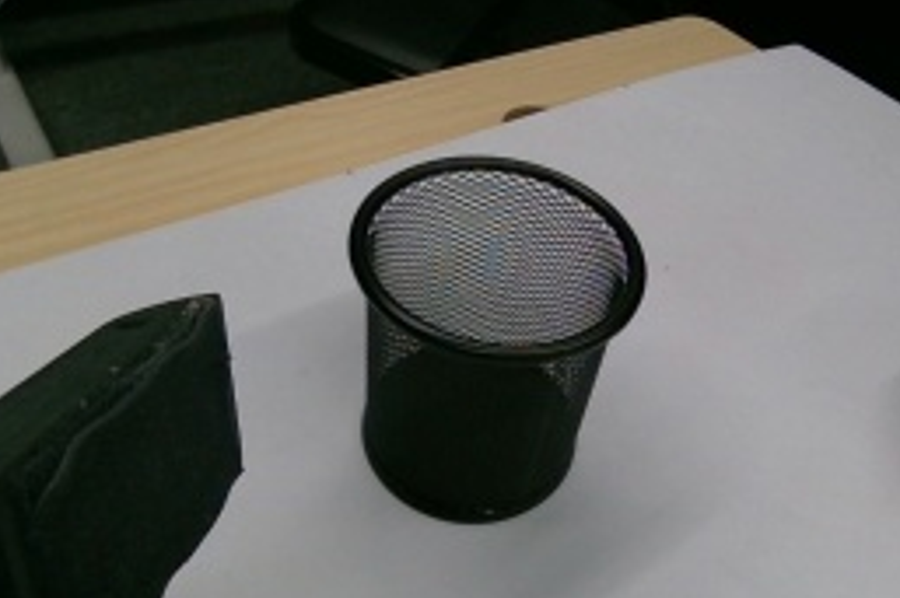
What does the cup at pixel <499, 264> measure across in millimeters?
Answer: 73 millimeters
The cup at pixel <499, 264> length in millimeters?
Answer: 127 millimeters
